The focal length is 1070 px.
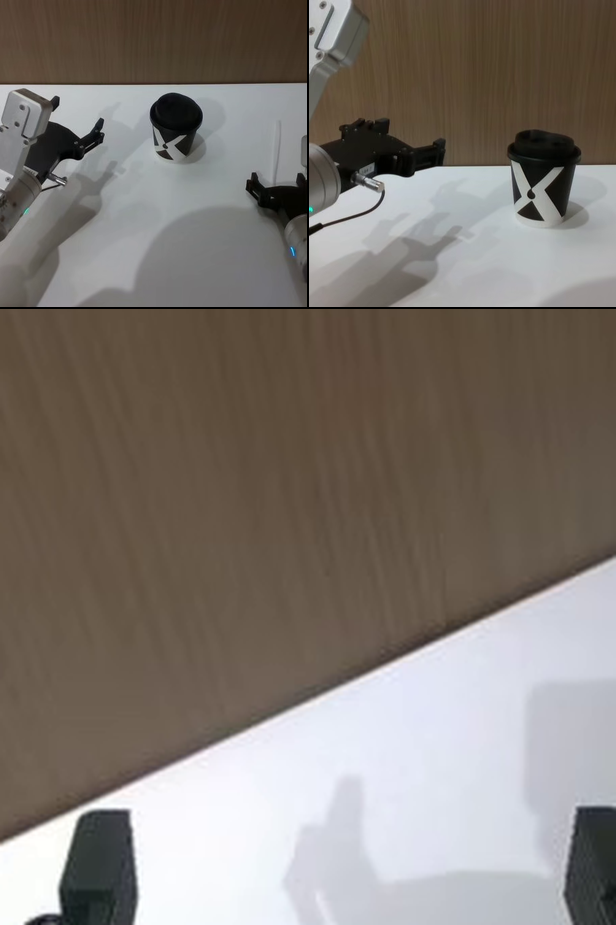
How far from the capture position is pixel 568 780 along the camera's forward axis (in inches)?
13.86

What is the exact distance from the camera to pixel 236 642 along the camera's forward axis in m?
0.410

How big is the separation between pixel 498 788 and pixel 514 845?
28 millimetres

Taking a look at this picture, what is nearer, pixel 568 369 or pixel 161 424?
pixel 161 424

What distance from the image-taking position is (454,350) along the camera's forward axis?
15.97 inches

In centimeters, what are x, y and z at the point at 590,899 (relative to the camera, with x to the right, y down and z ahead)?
(4.5, 4.5, 17.0)

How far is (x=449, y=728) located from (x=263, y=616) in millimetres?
84

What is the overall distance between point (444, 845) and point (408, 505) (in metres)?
0.145

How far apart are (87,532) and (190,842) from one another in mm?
112

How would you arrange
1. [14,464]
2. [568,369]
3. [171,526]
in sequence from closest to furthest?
[14,464], [171,526], [568,369]

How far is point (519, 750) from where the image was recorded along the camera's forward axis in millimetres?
370

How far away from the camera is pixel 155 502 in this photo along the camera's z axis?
373 mm

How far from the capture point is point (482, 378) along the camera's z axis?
0.416 meters

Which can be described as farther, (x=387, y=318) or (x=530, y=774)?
(x=387, y=318)

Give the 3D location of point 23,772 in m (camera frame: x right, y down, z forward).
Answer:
(-0.104, 0.057, 0.389)

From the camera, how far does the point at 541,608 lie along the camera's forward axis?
446 mm

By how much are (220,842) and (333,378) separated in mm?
170

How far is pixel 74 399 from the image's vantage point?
34.7cm

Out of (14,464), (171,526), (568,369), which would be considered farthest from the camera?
(568,369)

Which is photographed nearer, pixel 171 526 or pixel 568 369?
pixel 171 526

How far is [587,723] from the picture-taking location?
375 millimetres

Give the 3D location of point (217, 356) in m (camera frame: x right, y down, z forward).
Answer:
(-0.031, -0.089, 0.364)

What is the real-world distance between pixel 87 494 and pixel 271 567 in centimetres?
7.8
